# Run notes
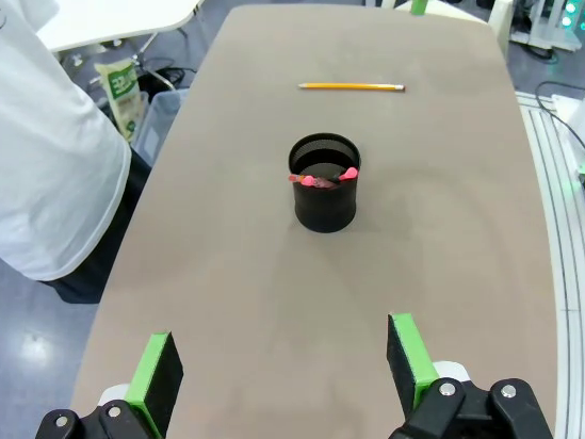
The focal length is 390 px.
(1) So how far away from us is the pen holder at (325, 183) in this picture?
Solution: Roughly 41.0 cm.
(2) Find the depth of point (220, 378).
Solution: Roughly 41.7 cm.
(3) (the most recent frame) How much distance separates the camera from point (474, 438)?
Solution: Roughly 9.0 cm.
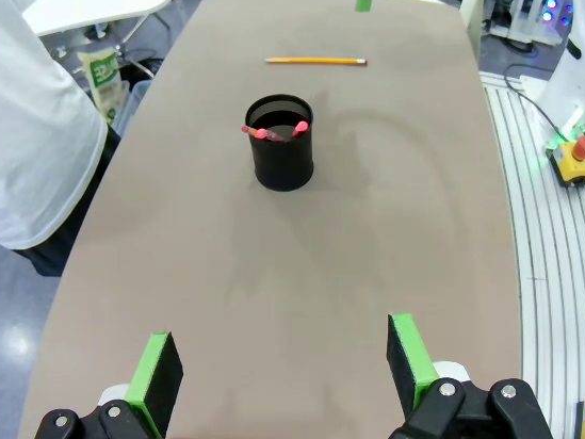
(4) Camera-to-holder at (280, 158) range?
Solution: Roughly 45.9 cm.
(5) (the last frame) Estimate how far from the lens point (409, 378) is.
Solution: Roughly 10.6 cm.
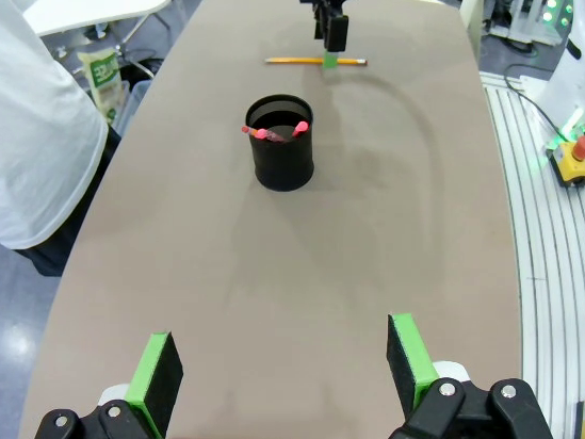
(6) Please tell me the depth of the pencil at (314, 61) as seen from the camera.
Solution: Roughly 65.4 cm.
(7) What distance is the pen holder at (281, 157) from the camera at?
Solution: Roughly 45.7 cm.
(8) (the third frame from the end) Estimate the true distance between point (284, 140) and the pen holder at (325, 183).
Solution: Roughly 20.2 cm.
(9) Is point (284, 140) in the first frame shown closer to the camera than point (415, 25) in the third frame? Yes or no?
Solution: Yes.
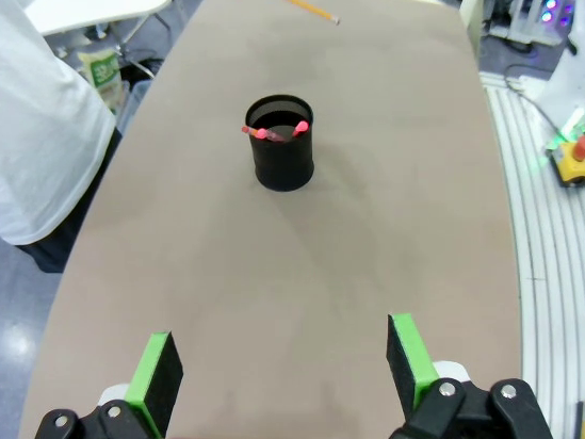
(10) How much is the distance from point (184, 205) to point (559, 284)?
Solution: Roughly 63.8 cm.
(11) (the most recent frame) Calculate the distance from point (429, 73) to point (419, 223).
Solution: Roughly 31.7 cm.
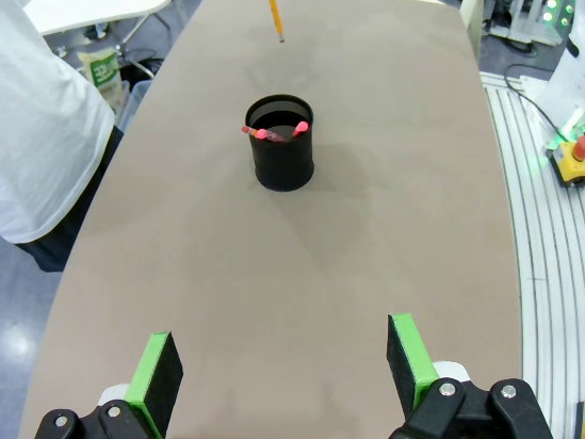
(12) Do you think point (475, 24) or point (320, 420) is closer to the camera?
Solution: Point (320, 420).
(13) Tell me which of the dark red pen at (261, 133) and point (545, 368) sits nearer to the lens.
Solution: The dark red pen at (261, 133).
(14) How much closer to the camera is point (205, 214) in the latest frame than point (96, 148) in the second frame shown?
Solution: 17.7 cm.
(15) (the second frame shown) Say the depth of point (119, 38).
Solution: Roughly 231.4 cm.
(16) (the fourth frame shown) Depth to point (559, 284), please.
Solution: Roughly 56.5 cm.
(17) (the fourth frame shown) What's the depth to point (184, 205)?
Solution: Roughly 51.9 cm.
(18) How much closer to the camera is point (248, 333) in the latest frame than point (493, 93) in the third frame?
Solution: 36.9 cm.
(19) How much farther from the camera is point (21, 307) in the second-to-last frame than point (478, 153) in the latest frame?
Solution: 86.9 cm.
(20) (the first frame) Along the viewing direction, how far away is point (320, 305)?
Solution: Roughly 45.3 cm.
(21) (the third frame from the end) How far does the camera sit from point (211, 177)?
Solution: Roughly 54.0 cm.
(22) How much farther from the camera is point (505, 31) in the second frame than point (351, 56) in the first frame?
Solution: 146.7 cm.
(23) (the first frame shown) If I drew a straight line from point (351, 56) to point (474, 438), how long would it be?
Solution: Roughly 69.8 cm.
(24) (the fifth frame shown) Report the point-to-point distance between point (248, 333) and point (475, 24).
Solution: Roughly 112.9 cm.
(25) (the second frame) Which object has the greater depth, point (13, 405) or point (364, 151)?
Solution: Point (13, 405).
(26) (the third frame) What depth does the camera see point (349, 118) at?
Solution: Roughly 58.2 cm.
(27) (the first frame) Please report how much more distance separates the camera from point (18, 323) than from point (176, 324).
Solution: Roughly 98.5 cm.
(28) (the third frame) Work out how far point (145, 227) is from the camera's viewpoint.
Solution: Roughly 50.4 cm.
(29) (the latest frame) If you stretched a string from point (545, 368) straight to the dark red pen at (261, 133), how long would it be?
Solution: Roughly 55.9 cm.
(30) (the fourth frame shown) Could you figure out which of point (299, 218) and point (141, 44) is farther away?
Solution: Point (141, 44).
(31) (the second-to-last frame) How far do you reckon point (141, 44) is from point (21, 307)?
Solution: Roughly 174.7 cm.
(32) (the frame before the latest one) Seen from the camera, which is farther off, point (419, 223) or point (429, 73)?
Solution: Point (429, 73).
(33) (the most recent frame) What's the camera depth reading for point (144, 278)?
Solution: Roughly 46.6 cm.
